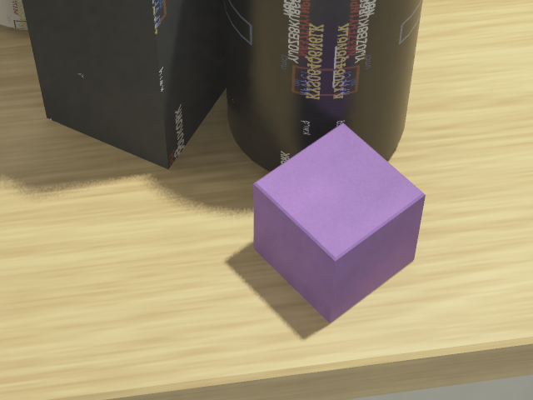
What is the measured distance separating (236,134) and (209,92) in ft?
0.081

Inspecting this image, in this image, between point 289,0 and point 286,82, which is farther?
point 286,82

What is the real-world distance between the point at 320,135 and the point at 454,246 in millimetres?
71

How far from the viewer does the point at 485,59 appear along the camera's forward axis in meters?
0.572

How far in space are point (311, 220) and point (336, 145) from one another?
3.6 cm

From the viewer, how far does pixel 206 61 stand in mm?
526

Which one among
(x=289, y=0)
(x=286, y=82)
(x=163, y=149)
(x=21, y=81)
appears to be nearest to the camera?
(x=289, y=0)

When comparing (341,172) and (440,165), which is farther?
(440,165)

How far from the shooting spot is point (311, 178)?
0.477m

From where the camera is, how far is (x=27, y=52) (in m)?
0.574

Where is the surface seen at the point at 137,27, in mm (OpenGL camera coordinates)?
(-47, 63, -471)

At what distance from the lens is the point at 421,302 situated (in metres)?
0.498

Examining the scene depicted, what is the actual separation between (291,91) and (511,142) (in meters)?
0.115

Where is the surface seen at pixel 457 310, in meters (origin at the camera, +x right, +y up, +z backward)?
(0.074, -0.043, -0.496)

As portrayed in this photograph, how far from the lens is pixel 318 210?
46.8cm

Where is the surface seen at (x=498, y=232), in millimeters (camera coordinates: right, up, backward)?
(94, -13, -518)

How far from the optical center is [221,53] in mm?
539

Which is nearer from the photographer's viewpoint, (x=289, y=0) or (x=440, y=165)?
(x=289, y=0)

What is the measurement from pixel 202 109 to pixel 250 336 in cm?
10.8

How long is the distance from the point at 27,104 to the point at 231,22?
0.397 ft

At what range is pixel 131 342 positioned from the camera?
0.488 meters

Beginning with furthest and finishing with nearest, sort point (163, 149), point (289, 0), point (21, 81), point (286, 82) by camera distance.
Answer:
point (21, 81) > point (163, 149) > point (286, 82) > point (289, 0)

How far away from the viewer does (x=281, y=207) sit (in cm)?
46.9
